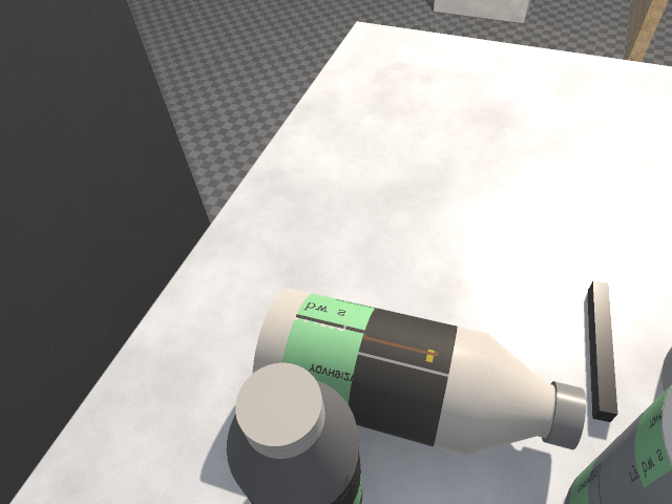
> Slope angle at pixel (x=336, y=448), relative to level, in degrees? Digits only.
60
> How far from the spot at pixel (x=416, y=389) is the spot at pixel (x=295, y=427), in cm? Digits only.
9
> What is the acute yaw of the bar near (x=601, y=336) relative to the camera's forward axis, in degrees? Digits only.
19
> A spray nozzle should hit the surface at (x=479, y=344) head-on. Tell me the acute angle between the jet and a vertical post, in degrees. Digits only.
22
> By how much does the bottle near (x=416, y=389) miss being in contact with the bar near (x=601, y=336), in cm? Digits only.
2
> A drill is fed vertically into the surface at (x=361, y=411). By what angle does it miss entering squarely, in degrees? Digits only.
71
